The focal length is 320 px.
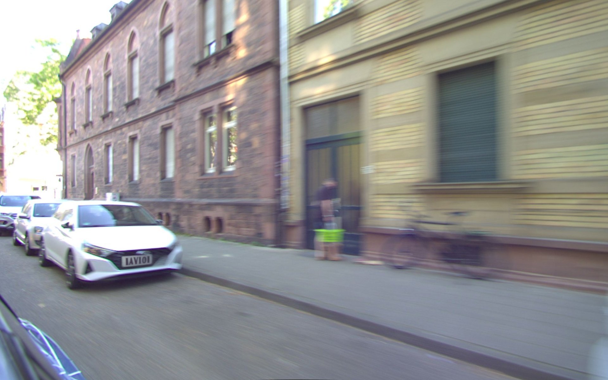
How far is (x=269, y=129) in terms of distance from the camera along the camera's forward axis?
316 inches

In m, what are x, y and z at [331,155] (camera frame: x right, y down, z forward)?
(0.90, -0.94, 8.94)

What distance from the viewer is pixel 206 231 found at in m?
9.88

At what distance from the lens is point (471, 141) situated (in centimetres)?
529

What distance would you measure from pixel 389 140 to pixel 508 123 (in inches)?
76.3

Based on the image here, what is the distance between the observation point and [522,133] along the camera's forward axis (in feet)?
15.5

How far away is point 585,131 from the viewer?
427 cm

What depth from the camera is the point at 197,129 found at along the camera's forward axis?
33.6 feet

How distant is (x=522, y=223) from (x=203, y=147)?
28.6 feet

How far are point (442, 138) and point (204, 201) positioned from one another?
7133 mm

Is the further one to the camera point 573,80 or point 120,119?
point 120,119

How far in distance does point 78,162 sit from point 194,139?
14126mm

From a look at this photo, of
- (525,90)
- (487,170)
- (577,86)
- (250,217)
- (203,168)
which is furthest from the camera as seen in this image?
(203,168)

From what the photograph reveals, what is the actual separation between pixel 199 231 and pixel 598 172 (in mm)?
9285

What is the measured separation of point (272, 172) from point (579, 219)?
585cm

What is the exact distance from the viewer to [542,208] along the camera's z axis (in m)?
4.57

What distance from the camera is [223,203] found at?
30.2 feet

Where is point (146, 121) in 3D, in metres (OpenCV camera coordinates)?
(-6.45, -2.77, 13.33)

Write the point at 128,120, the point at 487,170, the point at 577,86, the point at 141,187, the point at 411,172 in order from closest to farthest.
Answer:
the point at 577,86, the point at 487,170, the point at 411,172, the point at 141,187, the point at 128,120

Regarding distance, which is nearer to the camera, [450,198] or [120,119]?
[450,198]

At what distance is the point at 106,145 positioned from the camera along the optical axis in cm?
1669

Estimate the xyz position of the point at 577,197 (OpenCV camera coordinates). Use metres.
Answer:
(3.80, 0.11, 4.31)
